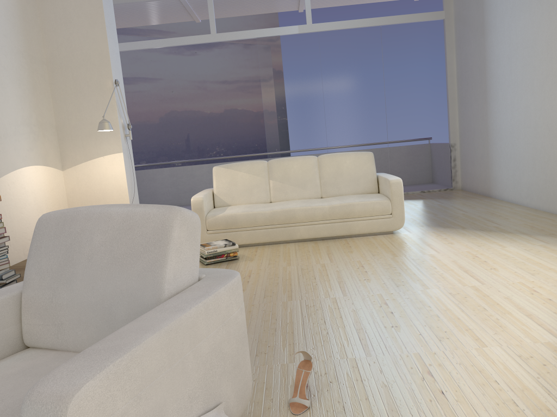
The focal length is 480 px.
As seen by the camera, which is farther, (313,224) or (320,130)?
(320,130)

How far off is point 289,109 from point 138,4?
3.01 m

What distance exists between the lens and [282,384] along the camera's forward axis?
206 centimetres

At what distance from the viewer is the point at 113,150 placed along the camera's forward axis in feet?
17.8

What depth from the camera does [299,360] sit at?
2.27 meters

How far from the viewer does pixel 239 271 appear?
403 cm

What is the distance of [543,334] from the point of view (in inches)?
90.9

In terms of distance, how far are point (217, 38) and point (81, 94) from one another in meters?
3.04

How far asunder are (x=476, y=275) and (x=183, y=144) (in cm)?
1060

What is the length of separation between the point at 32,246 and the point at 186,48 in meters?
12.0

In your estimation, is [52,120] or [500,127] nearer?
[52,120]

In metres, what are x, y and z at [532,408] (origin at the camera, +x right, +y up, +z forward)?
(0.91, -0.71, 1.72)

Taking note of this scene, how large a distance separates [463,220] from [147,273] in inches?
178

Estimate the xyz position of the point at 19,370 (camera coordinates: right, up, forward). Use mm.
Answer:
(-810, -507, 1510)

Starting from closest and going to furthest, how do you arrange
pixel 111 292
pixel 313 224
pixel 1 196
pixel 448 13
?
pixel 111 292, pixel 1 196, pixel 313 224, pixel 448 13

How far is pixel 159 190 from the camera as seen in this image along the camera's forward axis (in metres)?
9.20

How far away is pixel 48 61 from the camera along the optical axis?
5.30m

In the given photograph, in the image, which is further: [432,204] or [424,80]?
[424,80]

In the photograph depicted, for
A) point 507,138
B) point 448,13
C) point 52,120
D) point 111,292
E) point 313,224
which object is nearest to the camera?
point 111,292

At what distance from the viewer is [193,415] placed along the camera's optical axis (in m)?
1.35

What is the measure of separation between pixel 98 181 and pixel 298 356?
3.94 metres

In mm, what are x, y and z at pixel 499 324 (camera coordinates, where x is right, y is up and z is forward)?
(1129, -595, 2462)

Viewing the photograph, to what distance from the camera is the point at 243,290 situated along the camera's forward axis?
136 inches
